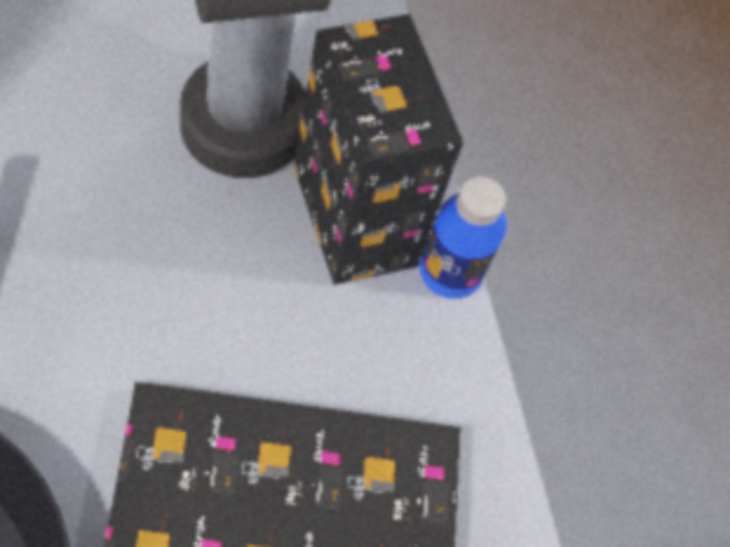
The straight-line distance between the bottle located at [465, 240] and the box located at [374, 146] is 11.5 centimeters.
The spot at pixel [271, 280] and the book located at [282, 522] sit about 18.4 centimeters from each other.
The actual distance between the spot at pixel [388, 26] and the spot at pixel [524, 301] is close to 102.7 centimeters.
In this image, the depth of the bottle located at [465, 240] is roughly 84.0 centimeters.
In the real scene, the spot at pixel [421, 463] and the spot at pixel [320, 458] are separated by 6.7 centimeters, point to point.
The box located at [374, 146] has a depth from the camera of 76.0 centimeters.
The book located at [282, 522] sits 79.5 centimeters from the camera.
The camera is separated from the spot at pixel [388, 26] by 80.6 centimeters.
